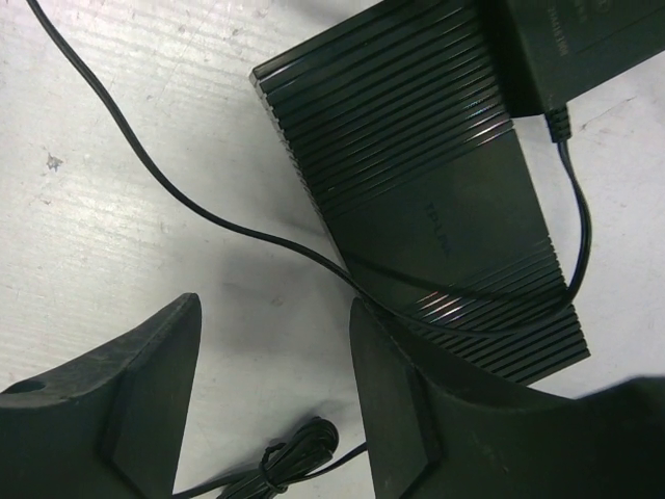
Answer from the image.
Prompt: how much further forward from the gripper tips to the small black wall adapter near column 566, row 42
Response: 3.8 centimeters

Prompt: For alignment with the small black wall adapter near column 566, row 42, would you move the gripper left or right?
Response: right

